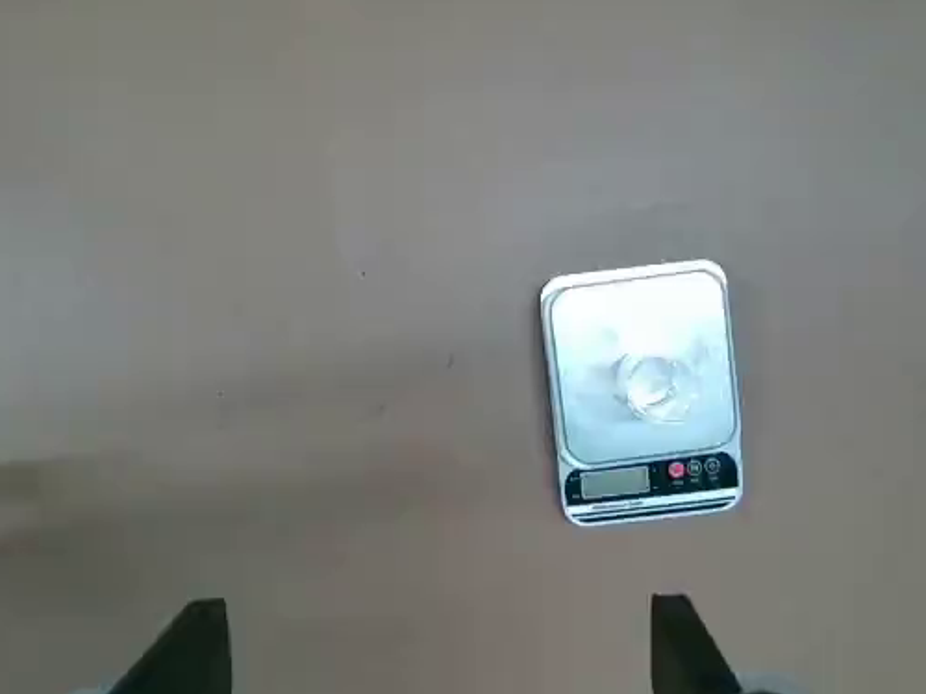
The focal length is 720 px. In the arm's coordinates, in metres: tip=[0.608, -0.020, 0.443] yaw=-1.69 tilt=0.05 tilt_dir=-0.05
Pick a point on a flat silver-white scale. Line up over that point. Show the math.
Flat silver-white scale: at (591, 419)
Going straight down, the gripper lands at: (479, 378)
Error right in the image ~ 0.088 m
Error up in the image ~ -0.030 m
Image right, in the arm's axes = (cos(yaw), sin(yaw)) = (cos(-1.69), sin(-1.69)) = (-0.119, -0.993)
Image up, in the arm's axes = (-sin(yaw), cos(yaw)) = (0.993, -0.119)
Move = error right * image right + error up * image up = 0.088 * (-0.119, -0.993) + (-0.030) * (0.993, -0.119) = (-0.040, -0.084) m
New position = tip + move = (0.608, -0.020) + (-0.040, -0.084) = (0.568, -0.104) m
Length of the move = sqrt((-0.040)**2 + (-0.084)**2) = 0.093 m
Lined up to begin with (within 0.02 m)? 0.093 >= 0.02, so no
